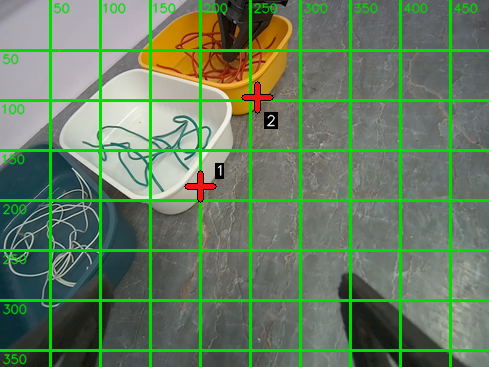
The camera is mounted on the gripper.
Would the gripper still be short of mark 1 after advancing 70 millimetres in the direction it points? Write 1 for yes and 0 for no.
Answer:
1
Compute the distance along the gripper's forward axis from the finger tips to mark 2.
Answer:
~266 millimetres
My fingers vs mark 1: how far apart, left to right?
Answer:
left: 21 millimetres
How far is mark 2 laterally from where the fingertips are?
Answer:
right: 57 millimetres
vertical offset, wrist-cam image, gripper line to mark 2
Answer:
up: 11 millimetres
